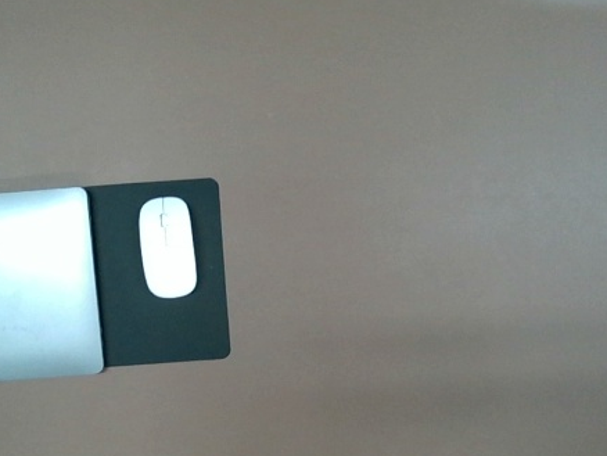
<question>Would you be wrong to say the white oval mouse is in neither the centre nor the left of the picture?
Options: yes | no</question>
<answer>yes</answer>
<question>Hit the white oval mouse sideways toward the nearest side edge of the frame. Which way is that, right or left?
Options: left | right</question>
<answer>left</answer>
